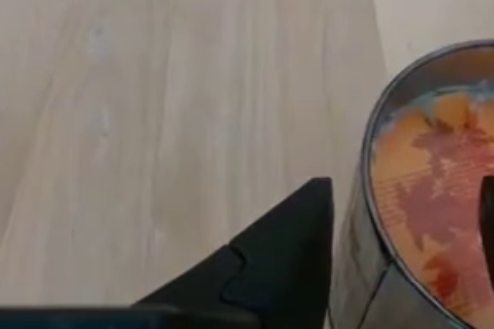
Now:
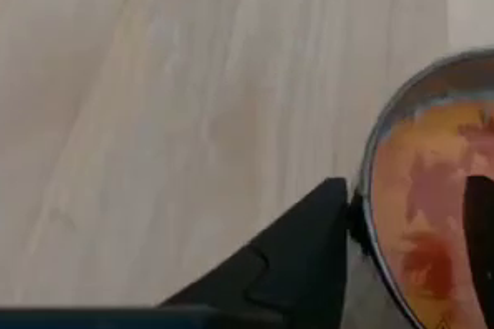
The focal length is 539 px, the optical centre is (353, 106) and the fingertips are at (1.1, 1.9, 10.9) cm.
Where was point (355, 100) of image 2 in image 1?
[300, 158]
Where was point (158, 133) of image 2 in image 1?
[98, 224]
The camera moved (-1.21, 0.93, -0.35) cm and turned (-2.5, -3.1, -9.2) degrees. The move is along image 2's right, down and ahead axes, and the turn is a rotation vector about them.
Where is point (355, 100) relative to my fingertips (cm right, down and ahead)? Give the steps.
In image 1: (300, 158)
Lens distortion: small
Without the rotation = (300, 158) rotated by (2.5, 3.1, 9.2) degrees = (324, 128)
Disparity in x = 324 − 355 = -31 px
Pixels from centre = 324 − 353 = -29 px
Depth = (focal length × move right − pixels from centre × move ahead) / disparity = (539 × (-1.21) − (-29) × (-0.35)) / (-31) = (-652.19 − 10.15) / (-31) = -662.34 / (-31) = 21.4 cm
Right of the camera = (x − centre x) × depth / focal length = (355 − 353) × 21.4 / 539 = 0.1 cm
Down from the camera = (y − centre y) × depth / focal length = (100 − 106) × 21.4 / 539 = -0.2 cm
From the fingertips = (right, down, depth) − fingertips = (0.1, -0.2, 21.4) − (1.1, 1.9, 10.9) = (-1.0, -2.1, 10.5) cm
Between the fingers? no
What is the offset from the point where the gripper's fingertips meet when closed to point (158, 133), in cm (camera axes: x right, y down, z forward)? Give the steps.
In image 1: (98, 224)
Lens distortion: small
Without the rotation = (98, 224) rotated by (2.5, 3.1, 9.2) degrees = (121, 159)
Disparity in x = 121 − 158 = -37 px
Pixels from centre = 121 − 353 = -232 px
Depth = (focal length × move right − pixels from centre × move ahead) / disparity = (539 × (-1.21) − (-232) × (-0.35)) / (-37) = (-652.19 − 81.2) / (-37) = -733.39 / (-37) = 19.8 cm
Right of the camera = (x − centre x) × depth / focal length = (158 − 353) × 19.8 / 539 = -7.2 cm
Down from the camera = (y − centre y) × depth / focal length = (133 − 106) × 19.8 / 539 = 1.0 cm
From the fingertips = (right, down, depth) − fingertips = (-7.2, 1.0, 19.8) − (1.1, 1.9, 10.9) = (-8.3, -0.9, 8.9) cm
Between the fingers? no
